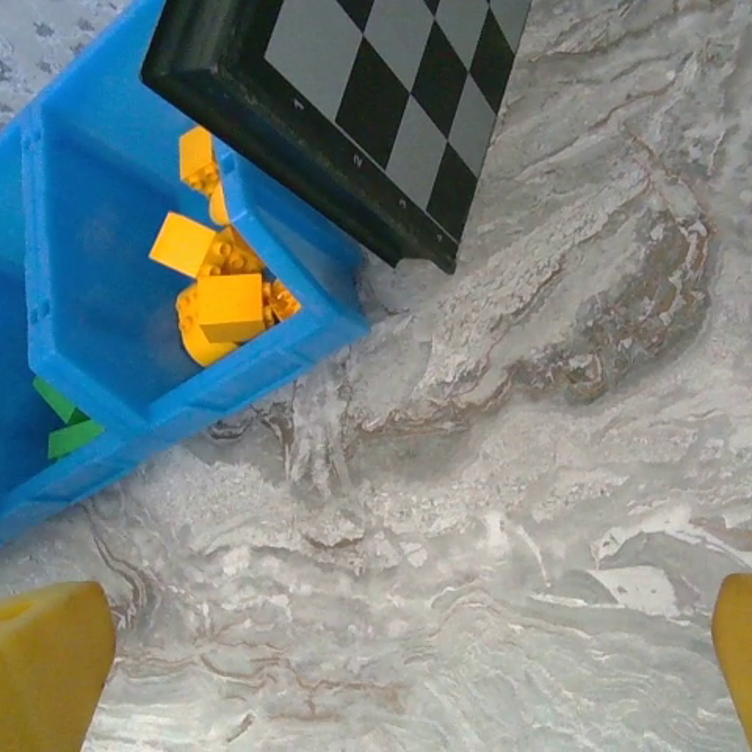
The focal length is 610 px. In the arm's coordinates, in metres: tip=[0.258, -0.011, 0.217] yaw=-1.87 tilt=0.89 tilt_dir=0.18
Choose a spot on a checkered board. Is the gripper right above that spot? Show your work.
Checkered board: pixel (379, 93)
Going straight down, the gripper lands at: (647, 586)
Gap right in the image ≈ -0.065 m
Gap up in the image ≈ 0.205 m
Image right, in the arm's axes = (cos(yaw), sin(yaw)) = (cos(-1.87), sin(-1.87)) = (-0.295, -0.956)
Image up, in the arm's axes = (-sin(yaw), cos(yaw)) = (0.956, -0.295)
Move = gap right * image right + gap up * image up = -0.065 * (-0.295, -0.956) + 0.205 * (0.956, -0.295) = (0.215, 0.002) m
Goal = tip + move = (0.258, -0.011) + (0.215, 0.002) = (0.473, -0.009) m
Distance to move = sqrt(0.215^2 + 0.002^2) = 0.215 m
Lined up (within 0.02 m)? 0.215 >= 0.02, so no
